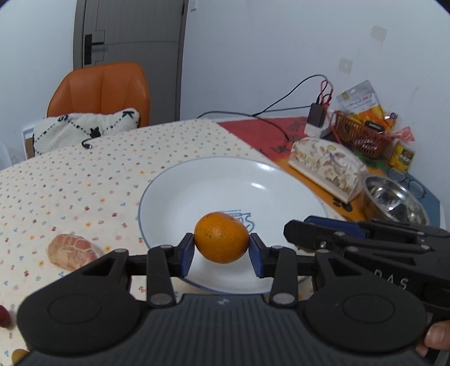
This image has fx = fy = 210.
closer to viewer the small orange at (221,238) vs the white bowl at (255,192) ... The small orange
